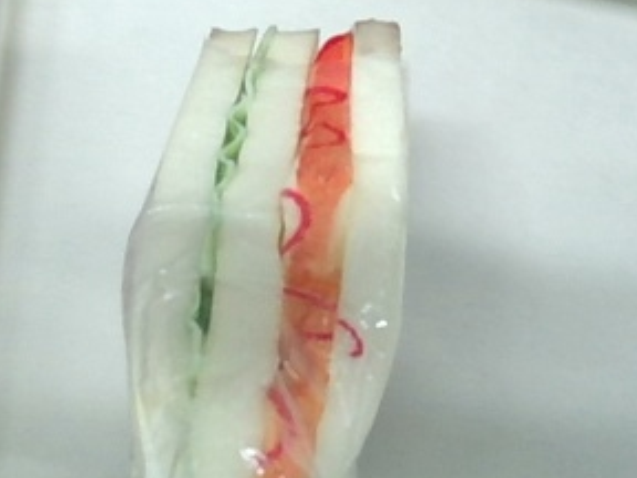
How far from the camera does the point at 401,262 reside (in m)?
0.143

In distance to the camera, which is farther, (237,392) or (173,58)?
(173,58)

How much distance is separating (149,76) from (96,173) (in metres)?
0.041

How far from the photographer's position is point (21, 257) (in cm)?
31.9

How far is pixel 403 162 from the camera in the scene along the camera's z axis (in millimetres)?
151

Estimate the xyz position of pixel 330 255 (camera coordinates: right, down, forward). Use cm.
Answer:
(0.2, 0.3, 14.2)

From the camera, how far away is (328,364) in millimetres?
137

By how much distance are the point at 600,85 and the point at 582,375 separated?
11.1 centimetres

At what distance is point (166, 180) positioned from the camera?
0.486ft

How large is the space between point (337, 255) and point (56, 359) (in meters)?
0.216

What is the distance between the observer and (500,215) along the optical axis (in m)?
0.321

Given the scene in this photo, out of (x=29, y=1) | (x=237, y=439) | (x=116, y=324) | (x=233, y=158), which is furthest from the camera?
(x=116, y=324)

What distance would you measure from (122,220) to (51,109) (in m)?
0.047

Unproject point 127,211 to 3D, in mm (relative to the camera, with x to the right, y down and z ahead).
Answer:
(-71, -10, 317)

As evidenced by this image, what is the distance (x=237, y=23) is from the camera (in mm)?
305

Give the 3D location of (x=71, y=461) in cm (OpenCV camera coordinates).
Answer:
(-9.7, 8.8, 33.4)

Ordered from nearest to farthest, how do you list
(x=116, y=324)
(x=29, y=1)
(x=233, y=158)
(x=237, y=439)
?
(x=237, y=439), (x=233, y=158), (x=29, y=1), (x=116, y=324)

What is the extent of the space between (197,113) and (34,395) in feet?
0.676

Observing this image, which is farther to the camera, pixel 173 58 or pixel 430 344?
pixel 430 344

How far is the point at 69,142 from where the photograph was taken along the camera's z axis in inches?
12.26

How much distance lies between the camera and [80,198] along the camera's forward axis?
0.315 metres

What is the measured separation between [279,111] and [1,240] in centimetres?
19.4

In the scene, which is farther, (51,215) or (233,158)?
(51,215)
